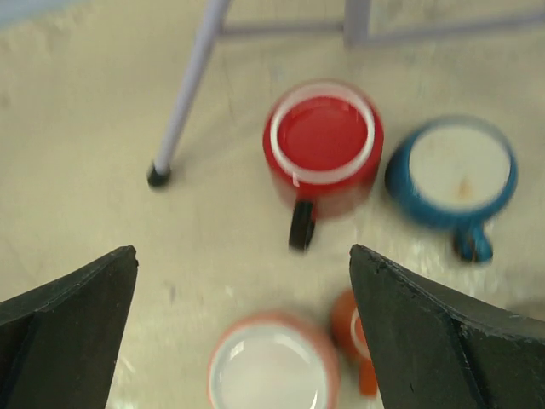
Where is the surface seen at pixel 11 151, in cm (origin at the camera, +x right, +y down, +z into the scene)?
(-29.7, -6.1, 39.7)

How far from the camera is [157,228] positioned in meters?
0.348

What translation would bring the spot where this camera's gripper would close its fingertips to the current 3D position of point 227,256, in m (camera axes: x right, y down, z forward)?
(-0.028, 0.019, 0.184)

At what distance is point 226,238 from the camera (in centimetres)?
33.6

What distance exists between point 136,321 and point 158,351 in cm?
3.4

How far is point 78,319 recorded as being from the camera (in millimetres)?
89

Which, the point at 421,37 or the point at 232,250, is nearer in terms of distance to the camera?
the point at 421,37

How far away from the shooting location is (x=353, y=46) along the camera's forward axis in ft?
1.040

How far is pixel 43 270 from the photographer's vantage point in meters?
0.356

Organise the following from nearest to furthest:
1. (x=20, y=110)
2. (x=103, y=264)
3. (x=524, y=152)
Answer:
(x=103, y=264)
(x=524, y=152)
(x=20, y=110)

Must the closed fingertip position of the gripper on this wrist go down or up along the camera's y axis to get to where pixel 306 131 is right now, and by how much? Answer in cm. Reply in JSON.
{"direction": "up", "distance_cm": 7.8}

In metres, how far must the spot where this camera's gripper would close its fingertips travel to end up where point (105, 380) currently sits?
0.060

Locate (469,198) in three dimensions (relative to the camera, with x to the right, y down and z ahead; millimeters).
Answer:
(129, -4, 253)

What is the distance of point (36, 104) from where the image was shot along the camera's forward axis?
0.407 metres

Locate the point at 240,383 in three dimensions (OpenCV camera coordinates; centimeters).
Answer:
(-2.0, 10.8, 21.9)

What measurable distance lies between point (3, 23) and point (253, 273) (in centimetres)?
45.5

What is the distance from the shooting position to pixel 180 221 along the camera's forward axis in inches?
13.63

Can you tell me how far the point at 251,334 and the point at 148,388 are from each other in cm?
15.4

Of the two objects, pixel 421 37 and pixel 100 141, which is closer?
pixel 421 37

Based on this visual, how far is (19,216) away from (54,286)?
14.01 inches

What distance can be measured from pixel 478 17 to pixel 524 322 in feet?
1.171

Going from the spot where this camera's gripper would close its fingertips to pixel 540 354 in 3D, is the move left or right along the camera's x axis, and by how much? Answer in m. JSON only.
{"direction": "right", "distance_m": 0.054}

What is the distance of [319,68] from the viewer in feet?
1.188

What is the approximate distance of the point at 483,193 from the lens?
0.829 ft

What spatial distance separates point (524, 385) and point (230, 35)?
25.4cm

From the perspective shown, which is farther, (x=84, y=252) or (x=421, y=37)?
(x=84, y=252)

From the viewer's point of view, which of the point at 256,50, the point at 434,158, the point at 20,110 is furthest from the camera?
the point at 20,110
